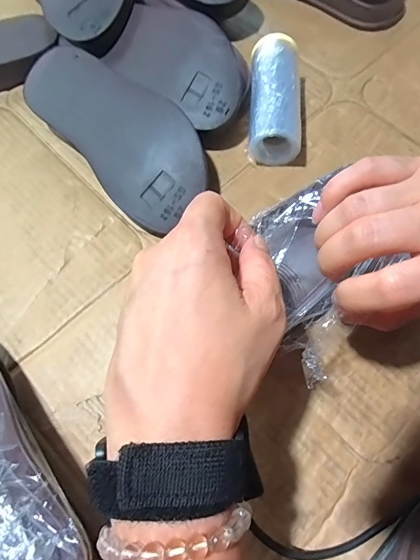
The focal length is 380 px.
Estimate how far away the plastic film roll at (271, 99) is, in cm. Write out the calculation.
Endpoints: (274, 33), (274, 166)
Actual size ≈ 11.4 cm
Size in the image = 166 − 33 = 133 px
Distance = focal length × actual size ÷ size in the image = 380 × 11.4 ÷ 133 = 32.6 cm
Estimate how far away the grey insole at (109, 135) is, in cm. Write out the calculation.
Endpoints: (51, 48), (189, 203)
Actual size ≈ 17.1 cm
Size in the image = √((189 − 51)² + (203 − 48)²) = 208 px
Distance = focal length × actual size ÷ size in the image = 380 × 17.1 ÷ 208 = 31.2 cm
